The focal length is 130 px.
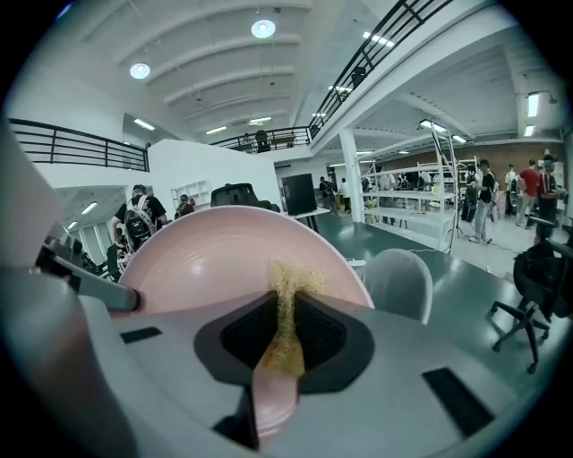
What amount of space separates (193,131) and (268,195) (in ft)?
16.457

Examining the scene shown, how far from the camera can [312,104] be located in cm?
412.9

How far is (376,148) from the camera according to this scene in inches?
155.23

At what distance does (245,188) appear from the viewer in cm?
88.4

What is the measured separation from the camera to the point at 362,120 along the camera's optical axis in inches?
89.21

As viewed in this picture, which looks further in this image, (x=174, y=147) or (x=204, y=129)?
(x=204, y=129)

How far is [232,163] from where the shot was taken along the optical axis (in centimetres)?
319.3

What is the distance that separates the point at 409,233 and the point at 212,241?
323.1 cm

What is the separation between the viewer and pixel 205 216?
0.126 metres

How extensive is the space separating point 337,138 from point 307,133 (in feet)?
6.689

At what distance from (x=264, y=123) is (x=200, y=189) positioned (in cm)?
421.5

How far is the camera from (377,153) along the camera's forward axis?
226.4cm

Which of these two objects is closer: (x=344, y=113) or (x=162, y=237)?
(x=162, y=237)

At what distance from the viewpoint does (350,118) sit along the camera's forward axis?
2.328 metres

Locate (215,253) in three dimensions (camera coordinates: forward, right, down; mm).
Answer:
(128, -73, 30)

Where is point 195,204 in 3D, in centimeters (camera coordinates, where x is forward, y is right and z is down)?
(318.3, -241.5, -53.9)

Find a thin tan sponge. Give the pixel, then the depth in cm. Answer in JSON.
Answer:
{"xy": [287, 309], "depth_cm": 10.0}

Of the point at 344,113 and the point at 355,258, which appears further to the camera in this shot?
the point at 344,113
